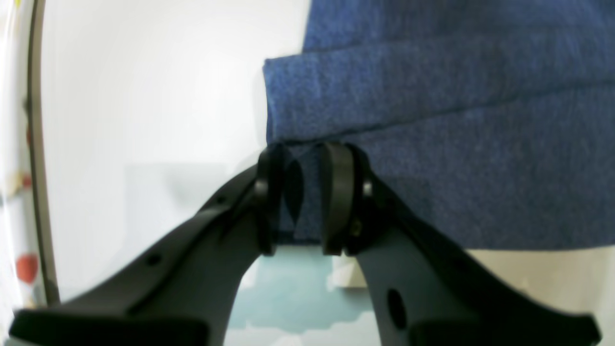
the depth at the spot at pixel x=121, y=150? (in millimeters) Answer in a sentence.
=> The range from the camera to the spot at pixel x=121, y=150 is 122 mm.
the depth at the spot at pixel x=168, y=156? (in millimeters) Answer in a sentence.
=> The range from the camera to the spot at pixel x=168, y=156 is 124 mm.
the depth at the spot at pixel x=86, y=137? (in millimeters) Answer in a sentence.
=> The range from the camera to the spot at pixel x=86, y=137 is 120 mm.
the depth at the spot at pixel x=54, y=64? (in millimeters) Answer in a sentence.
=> The range from the camera to the spot at pixel x=54, y=64 is 112 mm.
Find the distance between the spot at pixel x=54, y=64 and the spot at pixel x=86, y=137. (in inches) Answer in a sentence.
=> The spot at pixel x=54, y=64 and the spot at pixel x=86, y=137 sit about 1.3 in from each other.
